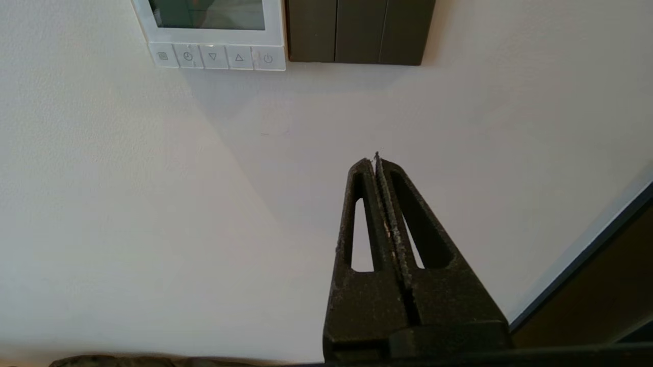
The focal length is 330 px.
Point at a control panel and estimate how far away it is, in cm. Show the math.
Pixel: (215, 31)
Endpoints: (145, 35), (284, 35)
Size in the image = 284 − 145 = 139 px
Real size ≈ 8.4 cm
Distance from the camera = focal length × real size / size in the image = 330 × 8.4 / 139 = 19.9 cm
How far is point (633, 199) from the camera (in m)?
0.337
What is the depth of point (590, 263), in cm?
41.6
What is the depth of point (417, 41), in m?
0.201
